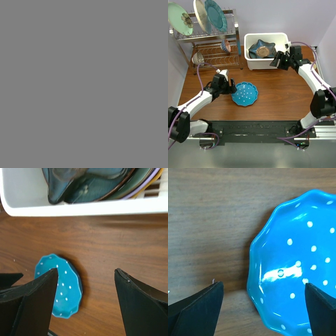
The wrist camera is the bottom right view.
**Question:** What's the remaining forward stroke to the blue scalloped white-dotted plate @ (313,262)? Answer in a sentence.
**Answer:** Ignoring sideways offset, the blue scalloped white-dotted plate @ (313,262) is ahead of the fingertips along the tool axis by 6.4 cm.

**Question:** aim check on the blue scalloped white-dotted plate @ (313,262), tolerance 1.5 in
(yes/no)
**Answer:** No.

